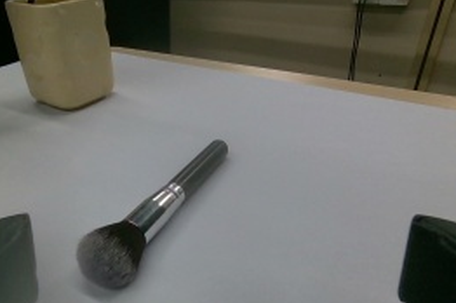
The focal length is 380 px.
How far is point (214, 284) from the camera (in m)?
0.207
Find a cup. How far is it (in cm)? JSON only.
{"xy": [58, 23], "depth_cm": 36.8}
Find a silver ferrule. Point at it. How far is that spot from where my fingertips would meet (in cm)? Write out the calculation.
Where the fingertips would meet: at (211, 223), depth: about 11.2 cm
Silver ferrule: at (155, 209), depth: about 23.8 cm
Ahead = object depth - fingertip depth = 23.8 - 11.2 = 12.6 cm
Right of the fingertips: about -2.5 cm
Down from the fingertips: about -0.1 cm
Straight-line distance = sqrt(ahead^2 + right^2 + down^2) = sqrt(12.6^2 + (-2.5)^2 + (-0.1)^2) = 12.8 cm
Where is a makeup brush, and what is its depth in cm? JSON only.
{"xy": [112, 248], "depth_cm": 20.0}
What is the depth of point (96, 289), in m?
0.208
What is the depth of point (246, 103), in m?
0.411
